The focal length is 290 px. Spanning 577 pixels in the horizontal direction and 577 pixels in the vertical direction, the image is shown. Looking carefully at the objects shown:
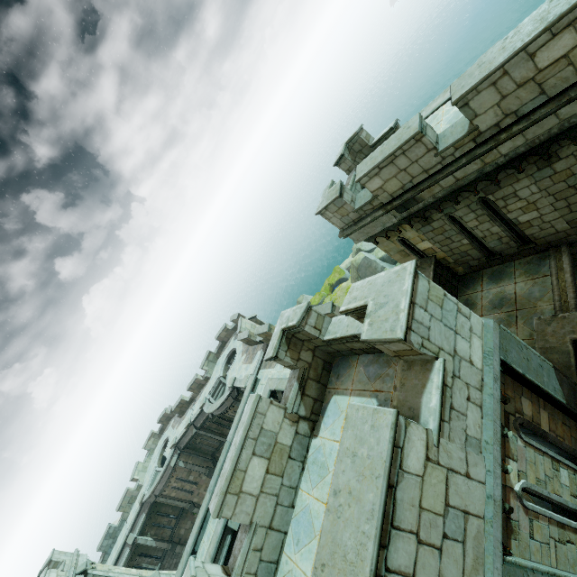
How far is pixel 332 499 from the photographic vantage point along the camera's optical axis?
324cm

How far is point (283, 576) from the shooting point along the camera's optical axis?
5258 mm

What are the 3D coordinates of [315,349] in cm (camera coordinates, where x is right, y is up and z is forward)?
(65, -148, 701)

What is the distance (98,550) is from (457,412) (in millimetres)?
44248

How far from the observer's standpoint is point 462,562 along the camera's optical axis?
3248mm

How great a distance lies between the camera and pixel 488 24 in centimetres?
7181

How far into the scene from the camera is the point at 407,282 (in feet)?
13.4

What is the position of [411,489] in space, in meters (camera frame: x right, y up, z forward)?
(1.34, -2.20, 3.15)

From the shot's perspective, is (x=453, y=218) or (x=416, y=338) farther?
(x=453, y=218)

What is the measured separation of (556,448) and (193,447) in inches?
1349

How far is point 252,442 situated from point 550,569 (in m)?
4.82

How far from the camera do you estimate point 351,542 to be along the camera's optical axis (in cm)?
287

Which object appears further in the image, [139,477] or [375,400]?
[139,477]

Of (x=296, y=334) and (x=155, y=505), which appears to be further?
(x=155, y=505)

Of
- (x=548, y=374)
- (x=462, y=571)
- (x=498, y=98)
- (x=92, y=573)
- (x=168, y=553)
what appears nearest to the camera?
(x=462, y=571)

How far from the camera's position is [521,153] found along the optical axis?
6.71 meters

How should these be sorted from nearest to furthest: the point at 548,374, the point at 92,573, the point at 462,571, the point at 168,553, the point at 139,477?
the point at 462,571 → the point at 548,374 → the point at 92,573 → the point at 168,553 → the point at 139,477

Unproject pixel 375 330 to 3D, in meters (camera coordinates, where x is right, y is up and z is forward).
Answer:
(1.21, -0.59, 4.03)

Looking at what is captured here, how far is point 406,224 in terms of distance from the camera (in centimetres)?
977

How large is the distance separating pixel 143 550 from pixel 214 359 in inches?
806

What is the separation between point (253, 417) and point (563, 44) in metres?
8.83

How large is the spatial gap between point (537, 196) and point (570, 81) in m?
3.00

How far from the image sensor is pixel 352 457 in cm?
333
